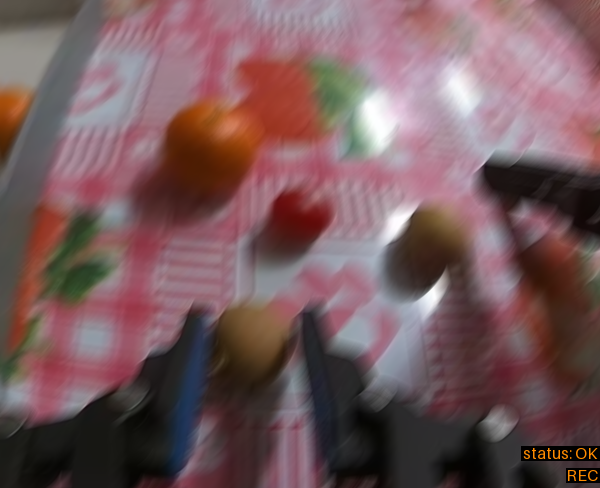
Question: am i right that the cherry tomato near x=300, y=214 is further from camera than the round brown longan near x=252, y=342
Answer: Yes

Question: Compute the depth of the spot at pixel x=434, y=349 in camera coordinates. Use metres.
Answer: 0.149 m or so.

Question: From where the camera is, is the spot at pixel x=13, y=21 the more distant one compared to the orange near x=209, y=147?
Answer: Yes

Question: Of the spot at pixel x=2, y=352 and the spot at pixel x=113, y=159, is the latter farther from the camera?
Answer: Yes

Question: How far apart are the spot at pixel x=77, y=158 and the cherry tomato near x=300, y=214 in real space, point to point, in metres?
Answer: The distance is about 0.106 m.

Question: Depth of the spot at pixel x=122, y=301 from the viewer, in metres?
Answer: It's 0.135 m away.

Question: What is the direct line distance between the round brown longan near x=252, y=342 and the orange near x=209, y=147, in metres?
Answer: Roughly 0.073 m in a straight line.

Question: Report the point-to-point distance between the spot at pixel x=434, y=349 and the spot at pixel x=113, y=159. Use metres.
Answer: 0.158 m or so.

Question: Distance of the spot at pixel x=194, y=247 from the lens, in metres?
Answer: That's 0.152 m.

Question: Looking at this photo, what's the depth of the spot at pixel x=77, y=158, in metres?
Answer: 0.162 m or so.

